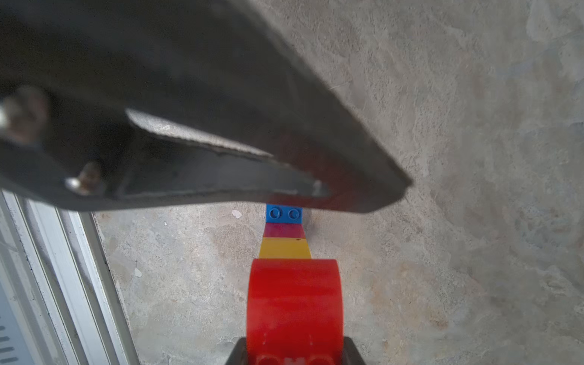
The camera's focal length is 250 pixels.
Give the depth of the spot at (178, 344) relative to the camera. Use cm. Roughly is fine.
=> 25
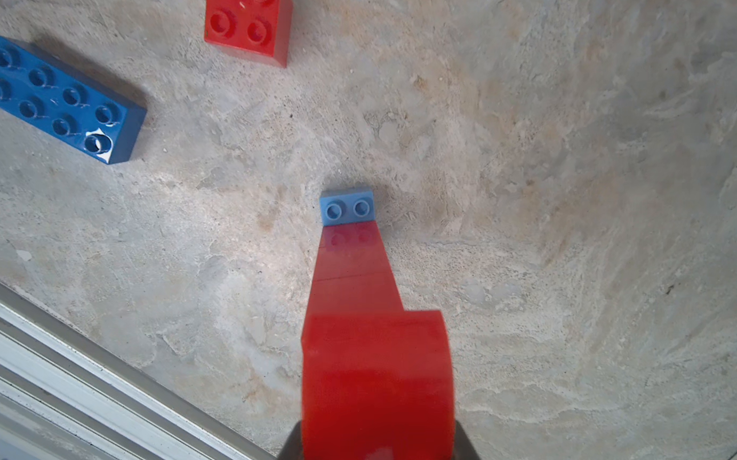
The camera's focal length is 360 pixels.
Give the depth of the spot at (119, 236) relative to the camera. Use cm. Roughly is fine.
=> 23
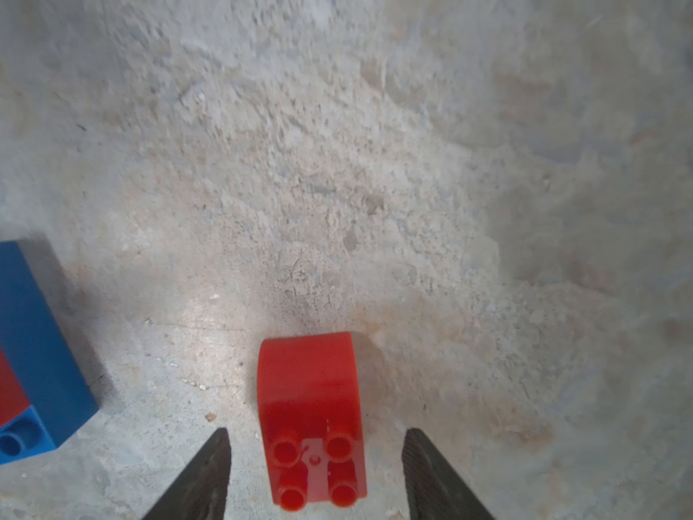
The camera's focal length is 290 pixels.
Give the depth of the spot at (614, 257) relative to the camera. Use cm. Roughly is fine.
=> 11
